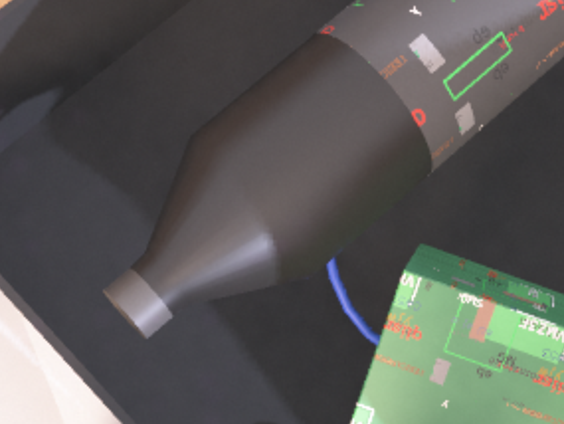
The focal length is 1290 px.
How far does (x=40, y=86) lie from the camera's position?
747mm

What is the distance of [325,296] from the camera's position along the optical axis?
2.421ft

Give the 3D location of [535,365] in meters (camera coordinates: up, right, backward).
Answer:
(-0.069, 0.115, -0.577)

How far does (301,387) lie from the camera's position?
2.366 ft

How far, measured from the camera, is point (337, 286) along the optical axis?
0.675m

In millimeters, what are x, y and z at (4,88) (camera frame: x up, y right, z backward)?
(66, -148, -721)

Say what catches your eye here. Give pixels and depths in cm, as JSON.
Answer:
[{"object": "box", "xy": [525, 383], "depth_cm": 57.9}, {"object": "bottle", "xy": [390, 88], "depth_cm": 59.6}]

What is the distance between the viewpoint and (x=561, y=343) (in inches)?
22.60

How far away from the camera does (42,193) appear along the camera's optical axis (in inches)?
30.04

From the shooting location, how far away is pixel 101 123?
776 mm

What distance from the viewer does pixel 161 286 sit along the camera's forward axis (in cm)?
59.7
